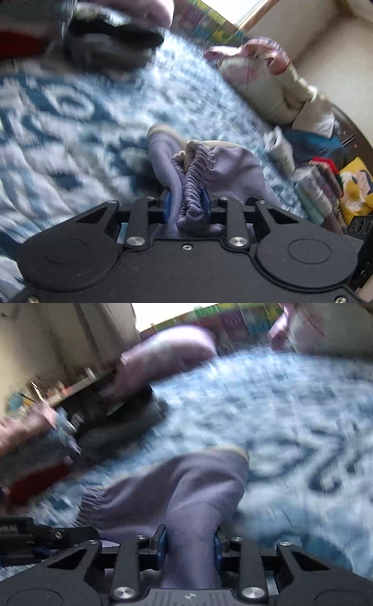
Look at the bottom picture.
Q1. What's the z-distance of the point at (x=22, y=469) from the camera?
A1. 446 mm

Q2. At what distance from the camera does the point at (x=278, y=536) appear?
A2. 176 mm

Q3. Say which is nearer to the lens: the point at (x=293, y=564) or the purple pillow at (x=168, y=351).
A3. the point at (x=293, y=564)

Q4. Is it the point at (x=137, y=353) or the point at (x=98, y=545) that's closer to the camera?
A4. the point at (x=98, y=545)

